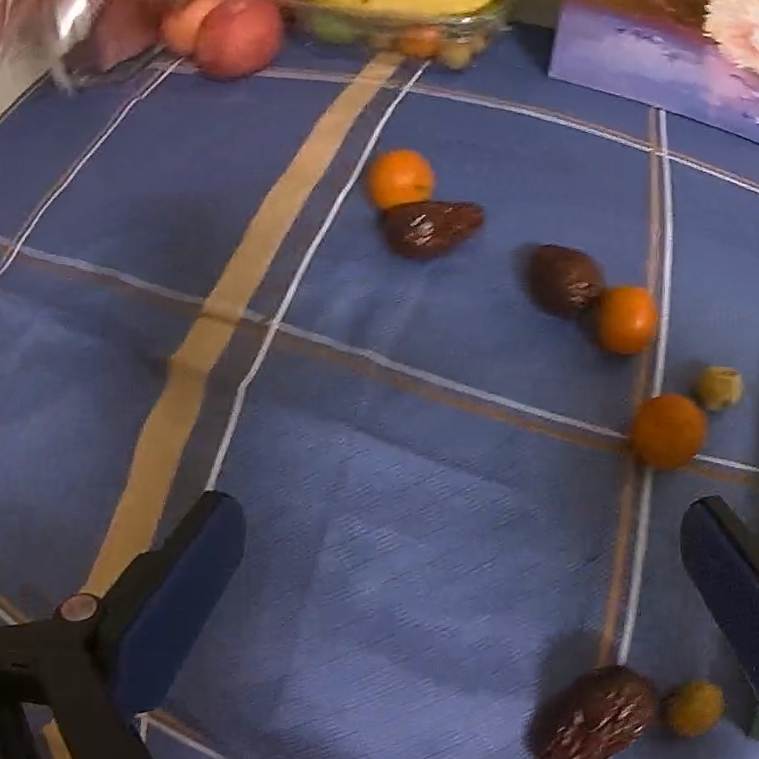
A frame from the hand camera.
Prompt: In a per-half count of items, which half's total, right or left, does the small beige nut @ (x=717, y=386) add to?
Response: right

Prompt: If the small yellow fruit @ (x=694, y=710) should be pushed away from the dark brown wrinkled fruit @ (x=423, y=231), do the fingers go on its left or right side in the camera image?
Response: left

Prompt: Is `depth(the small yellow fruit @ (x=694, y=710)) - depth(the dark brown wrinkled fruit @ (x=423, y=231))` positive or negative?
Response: negative

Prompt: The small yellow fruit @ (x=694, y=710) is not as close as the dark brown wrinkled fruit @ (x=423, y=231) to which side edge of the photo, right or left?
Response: left

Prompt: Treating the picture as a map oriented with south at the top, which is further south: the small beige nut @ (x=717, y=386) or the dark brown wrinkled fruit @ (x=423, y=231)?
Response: the dark brown wrinkled fruit

